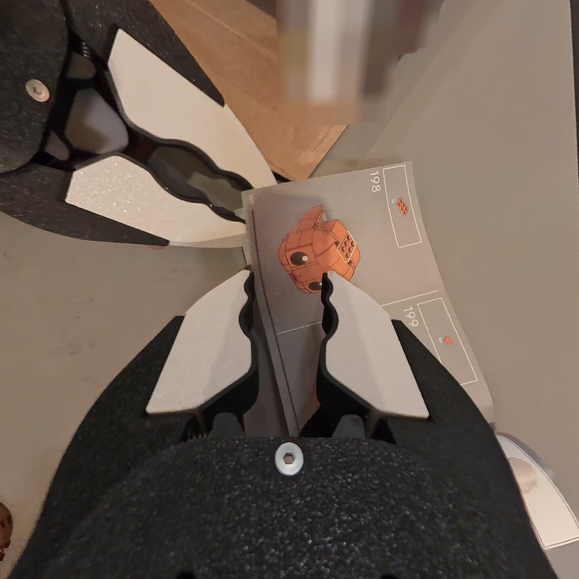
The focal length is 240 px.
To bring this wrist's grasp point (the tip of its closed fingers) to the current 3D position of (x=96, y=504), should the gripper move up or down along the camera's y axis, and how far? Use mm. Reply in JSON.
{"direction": "down", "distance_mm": 49}

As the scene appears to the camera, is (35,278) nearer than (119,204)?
No

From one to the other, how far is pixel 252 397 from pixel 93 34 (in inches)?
5.34

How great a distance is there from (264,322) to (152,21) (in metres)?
0.148

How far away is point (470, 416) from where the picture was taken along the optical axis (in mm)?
62

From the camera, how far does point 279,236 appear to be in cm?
16.3

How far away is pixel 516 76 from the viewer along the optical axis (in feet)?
0.612

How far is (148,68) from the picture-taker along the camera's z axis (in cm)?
9.4

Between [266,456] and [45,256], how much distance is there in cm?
22.0

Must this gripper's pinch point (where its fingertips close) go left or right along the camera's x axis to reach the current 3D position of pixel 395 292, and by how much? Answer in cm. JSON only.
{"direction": "right", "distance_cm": 7.3}

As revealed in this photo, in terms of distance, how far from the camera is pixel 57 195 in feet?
0.315

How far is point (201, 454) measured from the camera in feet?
0.164

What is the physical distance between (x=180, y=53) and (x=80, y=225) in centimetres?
8.0

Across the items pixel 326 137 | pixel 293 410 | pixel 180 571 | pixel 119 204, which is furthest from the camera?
pixel 326 137

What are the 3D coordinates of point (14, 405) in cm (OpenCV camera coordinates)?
(-18.6, 7.9, 16.4)

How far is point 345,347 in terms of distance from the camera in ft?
0.266

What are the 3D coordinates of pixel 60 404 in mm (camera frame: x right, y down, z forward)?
(-155, 78, 164)

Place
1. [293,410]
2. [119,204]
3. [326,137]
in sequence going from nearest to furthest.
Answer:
1. [119,204]
2. [293,410]
3. [326,137]

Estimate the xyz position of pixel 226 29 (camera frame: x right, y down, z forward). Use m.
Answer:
(-0.049, -0.204, 0.190)

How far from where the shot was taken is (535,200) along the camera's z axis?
0.177 m

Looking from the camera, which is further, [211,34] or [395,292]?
[211,34]

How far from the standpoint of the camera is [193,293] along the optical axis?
6.78 inches

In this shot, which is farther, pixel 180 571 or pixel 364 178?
pixel 364 178

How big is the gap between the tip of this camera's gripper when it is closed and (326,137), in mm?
113

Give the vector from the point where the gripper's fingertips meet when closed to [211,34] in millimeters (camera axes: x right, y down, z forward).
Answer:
(-61, -191, 46)

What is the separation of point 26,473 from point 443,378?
254mm

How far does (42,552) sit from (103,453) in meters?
0.015
